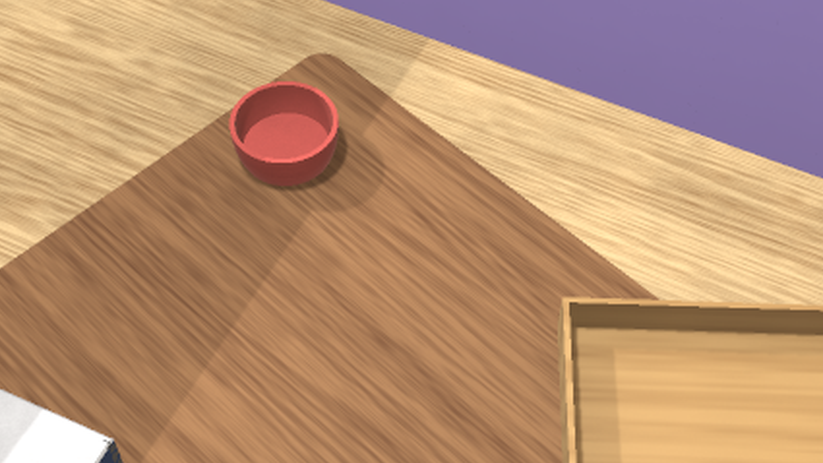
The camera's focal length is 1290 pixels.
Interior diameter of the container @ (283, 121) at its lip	0.036 metres
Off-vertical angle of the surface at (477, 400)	90°
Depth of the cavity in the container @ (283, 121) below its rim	0.014 metres
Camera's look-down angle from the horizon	53°
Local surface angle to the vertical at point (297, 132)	90°
